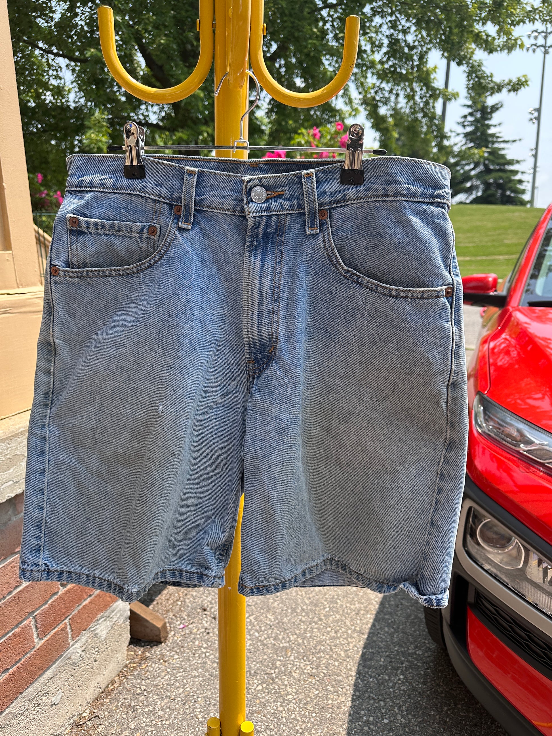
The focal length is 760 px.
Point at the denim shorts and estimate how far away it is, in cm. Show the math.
Pixel: (249, 379)
Endpoints: (24, 578), (447, 188)
Span in the image = sqrt((447 - 24)^2 + (578 - 188)^2) = 575 px
Real span: about 62.5 cm
Distance = focal length * real span / span in the image = 760 * 62.5 / 575 = 82.6 cm
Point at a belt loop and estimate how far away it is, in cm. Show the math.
Pixel: (311, 202)
Endpoints: (308, 171), (313, 234)
Span in the image = sqrt((313 - 308)^2 + (234 - 171)^2) = 63 px
Real span: about 6.7 cm
Distance = focal length * real span / span in the image = 760 * 6.7 / 63 = 80.8 cm
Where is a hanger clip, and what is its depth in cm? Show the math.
Pixel: (353, 157)
Endpoints: (351, 183), (357, 123)
Span in the image = sqrt((357 - 351)^2 + (183 - 123)^2) = 60 px
Real span: about 6.4 cm
Distance = focal length * real span / span in the image = 760 * 6.4 / 60 = 81.1 cm
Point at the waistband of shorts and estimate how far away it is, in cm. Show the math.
Pixel: (264, 174)
Endpoints: (70, 177), (450, 189)
Span in the image = sqrt((450 - 70)^2 + (189 - 177)^2) = 380 px
Real span: about 40.7 cm
Distance = focal length * real span / span in the image = 760 * 40.7 / 380 = 81.4 cm
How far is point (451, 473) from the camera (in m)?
0.844
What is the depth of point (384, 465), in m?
0.845
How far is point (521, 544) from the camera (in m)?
1.080
